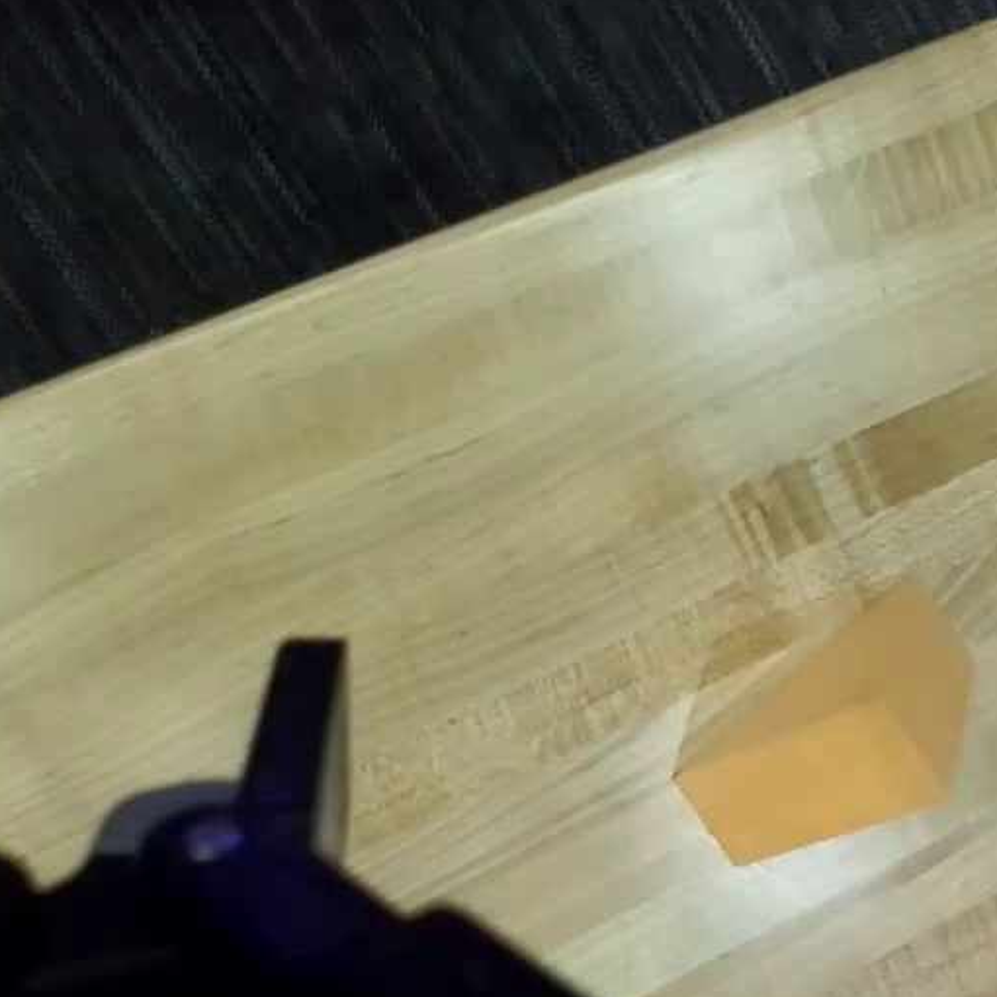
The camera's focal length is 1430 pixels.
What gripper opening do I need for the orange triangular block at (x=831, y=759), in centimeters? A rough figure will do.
about 5 cm
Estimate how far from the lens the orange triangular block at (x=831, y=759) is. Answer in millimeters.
about 426 mm
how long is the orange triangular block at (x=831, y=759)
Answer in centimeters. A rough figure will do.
about 10 cm
